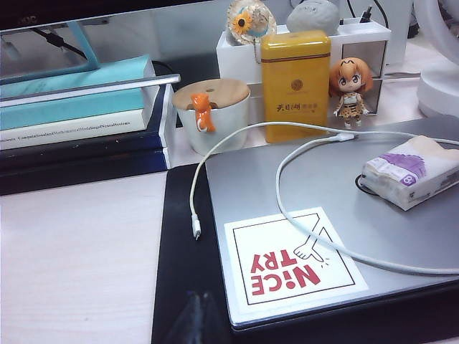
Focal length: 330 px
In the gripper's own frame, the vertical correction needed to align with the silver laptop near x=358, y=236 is 102 millimeters down.
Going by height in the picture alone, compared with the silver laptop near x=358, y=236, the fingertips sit lower.
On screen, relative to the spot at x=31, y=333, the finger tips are higher.
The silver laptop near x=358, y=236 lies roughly 202 millimeters from the fingertips.
